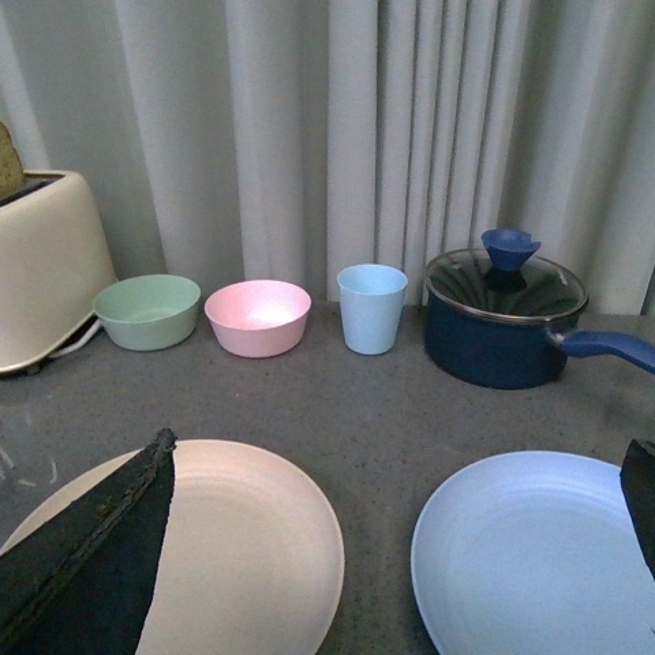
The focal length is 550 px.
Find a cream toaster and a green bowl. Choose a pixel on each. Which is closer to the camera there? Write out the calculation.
Cream toaster: pixel (10, 276), depth ≈ 50.6 cm
Green bowl: pixel (149, 303), depth ≈ 65.2 cm
Comparison: 50.6 < 65.2
Closer to the camera: cream toaster
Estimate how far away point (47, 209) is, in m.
0.55
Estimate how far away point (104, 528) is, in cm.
7.5
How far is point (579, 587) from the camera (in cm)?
35.7
